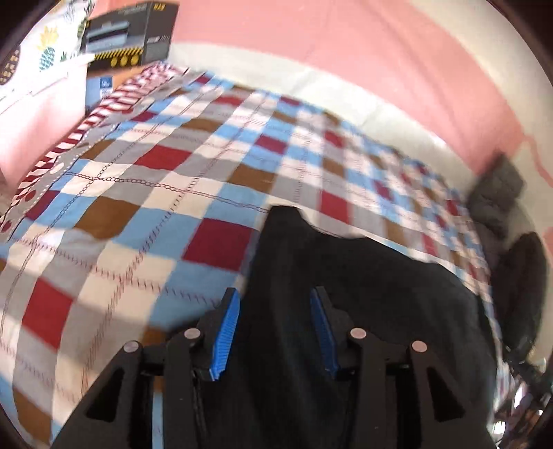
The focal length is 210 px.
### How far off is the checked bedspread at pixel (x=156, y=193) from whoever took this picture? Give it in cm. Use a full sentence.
The checked bedspread at pixel (x=156, y=193) appears at a camera distance of 25.5 centimetres.

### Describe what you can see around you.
I'm looking down at a surface covered with a checked fabric in red, blue, brown and white, with a crumpled black cloth lying on it close to my gripper. The fabric has a red-and-white striped edge on the left, and beyond it are a pink surface, a dark box-like item with yellow markings and part of a pineapple-print cloth. My gripper's black fingers with blue tips are at the bottom of the view.

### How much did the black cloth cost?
I can't tell from the photo.

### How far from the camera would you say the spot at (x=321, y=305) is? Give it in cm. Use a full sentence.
The spot at (x=321, y=305) is at a depth of 9.8 centimetres.

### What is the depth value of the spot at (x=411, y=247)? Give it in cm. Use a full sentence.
Relative to the camera, the spot at (x=411, y=247) sits at a depth of 40.2 centimetres.

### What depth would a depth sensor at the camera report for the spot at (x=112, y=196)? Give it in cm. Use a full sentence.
The depth at the spot at (x=112, y=196) is 22.7 centimetres.

